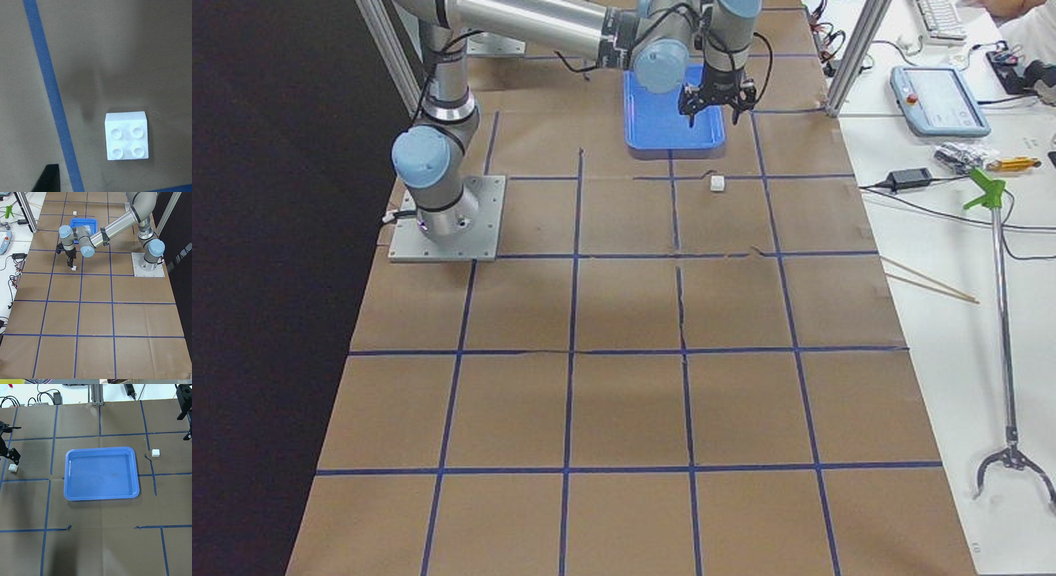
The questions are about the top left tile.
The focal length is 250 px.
wrist camera vertical offset from the gripper axis to the block at (127, 135)
10 millimetres up

Tell me the sideways offset of the block at (127, 135) relative to the end effector.
5 millimetres to the left

find the forward offset of the block at (127, 135) from the fingertips along the gripper's pointing direction
29 millimetres

